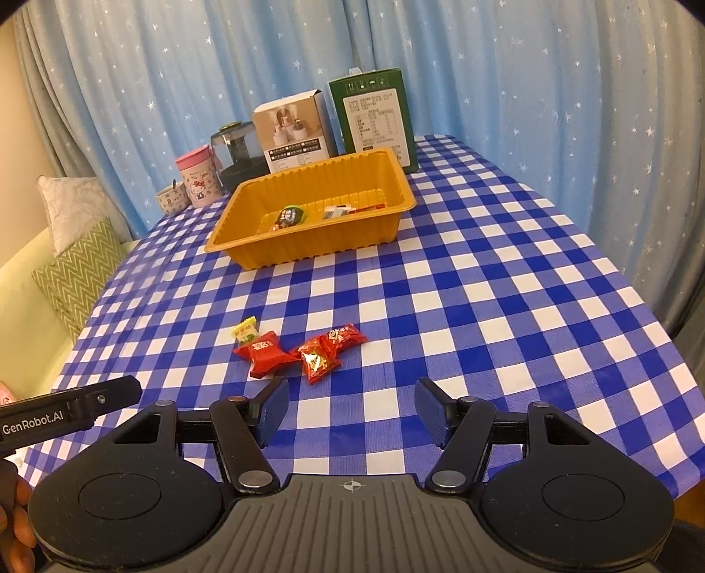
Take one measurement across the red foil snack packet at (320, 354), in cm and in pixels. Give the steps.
True span: about 3.1 cm
Edge pixels: (303, 366), (331, 348)
Span in the image = sqrt((331 - 303)^2 + (366 - 348)^2) = 33 px
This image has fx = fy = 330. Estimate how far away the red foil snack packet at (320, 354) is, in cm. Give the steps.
Distance from the camera = focal length * true span / span in the image = 330 * 3.1 / 33 = 31.0 cm
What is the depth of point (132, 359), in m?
0.361
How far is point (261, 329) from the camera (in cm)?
35.4
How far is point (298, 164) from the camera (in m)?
0.640
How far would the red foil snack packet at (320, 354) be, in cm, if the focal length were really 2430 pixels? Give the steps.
Distance from the camera = focal length * true span / span in the image = 2430 * 3.1 / 33 = 228.3 cm
